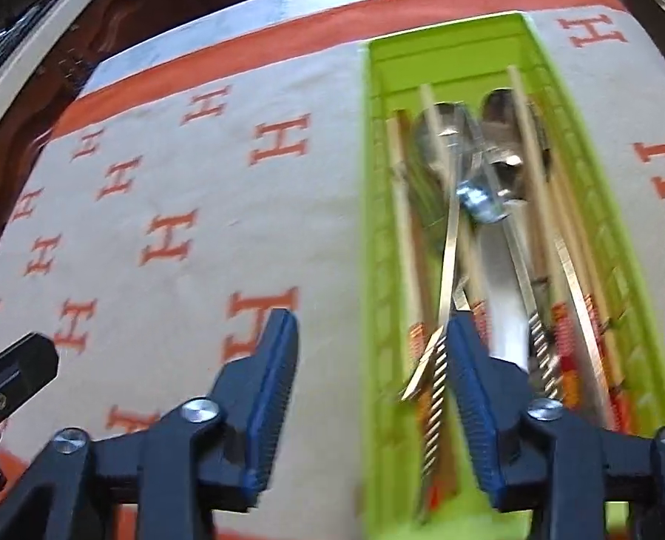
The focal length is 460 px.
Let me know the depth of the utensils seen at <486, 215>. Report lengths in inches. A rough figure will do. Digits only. 8
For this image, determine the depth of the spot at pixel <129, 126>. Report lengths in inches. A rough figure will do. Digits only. 17
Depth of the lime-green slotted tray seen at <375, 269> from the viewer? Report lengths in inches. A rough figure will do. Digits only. 8
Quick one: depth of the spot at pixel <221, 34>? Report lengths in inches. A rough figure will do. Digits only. 19
